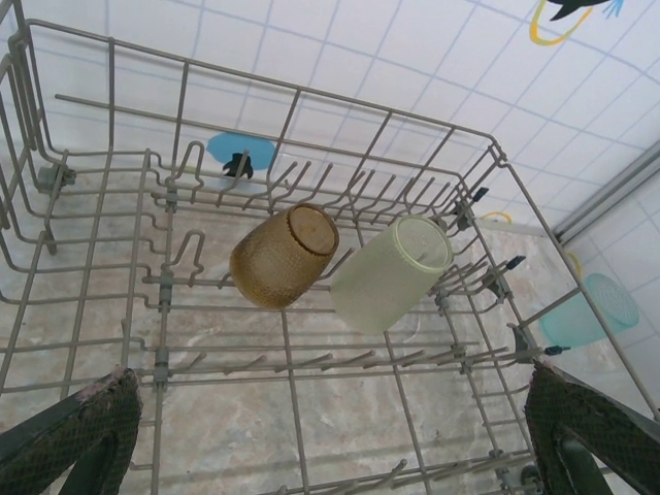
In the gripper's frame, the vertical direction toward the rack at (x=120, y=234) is down.
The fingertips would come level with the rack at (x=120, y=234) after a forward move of 30.6 cm.
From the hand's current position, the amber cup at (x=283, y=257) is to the left.
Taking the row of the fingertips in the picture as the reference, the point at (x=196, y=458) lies below it.
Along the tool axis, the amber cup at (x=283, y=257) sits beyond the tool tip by 20.5 cm.
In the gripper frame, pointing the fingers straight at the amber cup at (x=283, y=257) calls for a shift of 3.8 cm to the left and 7.6 cm down.
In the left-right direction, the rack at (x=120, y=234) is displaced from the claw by 21.9 cm to the left.
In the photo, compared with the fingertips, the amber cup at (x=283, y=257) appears higher.
